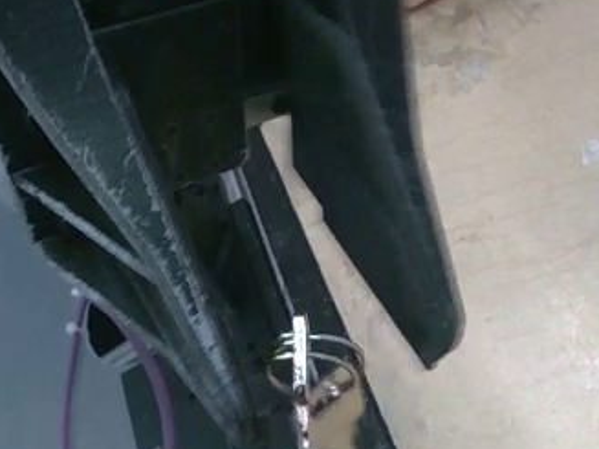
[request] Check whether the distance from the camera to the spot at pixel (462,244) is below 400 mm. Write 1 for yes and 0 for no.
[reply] 0
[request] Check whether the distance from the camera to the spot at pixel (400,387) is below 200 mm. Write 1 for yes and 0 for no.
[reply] 0
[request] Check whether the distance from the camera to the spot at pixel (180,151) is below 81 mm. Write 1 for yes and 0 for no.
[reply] 0
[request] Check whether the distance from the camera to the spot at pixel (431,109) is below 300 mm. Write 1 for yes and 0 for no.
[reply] 0
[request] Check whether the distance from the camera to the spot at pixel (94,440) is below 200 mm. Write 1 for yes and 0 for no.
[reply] 0
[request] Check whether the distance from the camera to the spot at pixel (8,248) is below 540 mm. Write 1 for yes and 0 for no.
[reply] 0
